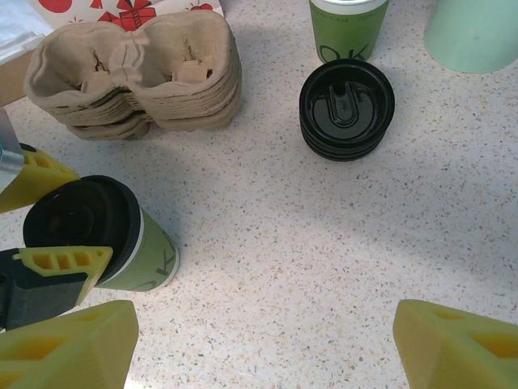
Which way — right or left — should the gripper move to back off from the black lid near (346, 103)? left
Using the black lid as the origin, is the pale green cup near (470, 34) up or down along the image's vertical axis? up
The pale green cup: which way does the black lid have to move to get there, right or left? right
